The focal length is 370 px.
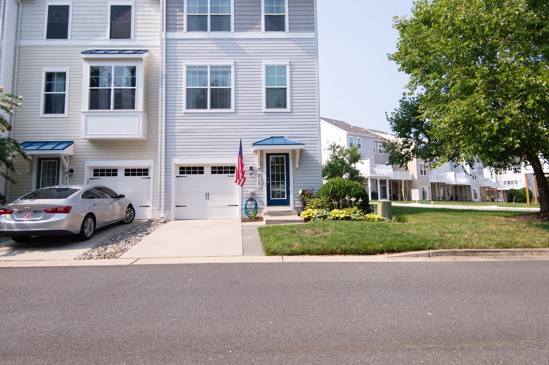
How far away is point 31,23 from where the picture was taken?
14494mm

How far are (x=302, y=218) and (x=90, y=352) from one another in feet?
32.2

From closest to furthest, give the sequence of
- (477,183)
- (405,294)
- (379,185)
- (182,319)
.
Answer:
1. (182,319)
2. (405,294)
3. (379,185)
4. (477,183)

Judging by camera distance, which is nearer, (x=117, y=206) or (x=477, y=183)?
(x=117, y=206)

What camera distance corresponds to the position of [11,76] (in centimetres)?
1421

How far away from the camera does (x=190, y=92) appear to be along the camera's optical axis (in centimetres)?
1463

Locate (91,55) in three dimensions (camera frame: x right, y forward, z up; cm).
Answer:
(-712, 1363, 495)

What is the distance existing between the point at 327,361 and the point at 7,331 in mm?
3441

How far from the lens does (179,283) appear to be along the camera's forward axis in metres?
5.90

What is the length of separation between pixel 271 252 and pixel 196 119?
320 inches

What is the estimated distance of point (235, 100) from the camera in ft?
48.1

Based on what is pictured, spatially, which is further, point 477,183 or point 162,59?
point 477,183

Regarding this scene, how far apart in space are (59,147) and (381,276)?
41.2ft

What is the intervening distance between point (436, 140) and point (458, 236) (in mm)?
5877

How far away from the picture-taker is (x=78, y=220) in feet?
30.7

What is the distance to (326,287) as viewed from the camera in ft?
18.9

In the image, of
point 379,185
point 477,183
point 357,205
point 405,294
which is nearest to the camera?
point 405,294

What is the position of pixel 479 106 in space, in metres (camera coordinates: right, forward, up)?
(5.40, 9.93, 2.04)

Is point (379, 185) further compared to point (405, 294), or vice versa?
point (379, 185)

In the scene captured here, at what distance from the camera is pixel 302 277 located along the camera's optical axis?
631 centimetres

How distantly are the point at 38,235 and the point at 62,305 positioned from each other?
5675 millimetres

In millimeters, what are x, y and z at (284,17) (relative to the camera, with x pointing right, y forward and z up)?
(410, 15007, 6910)

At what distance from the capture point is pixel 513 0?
1037 cm
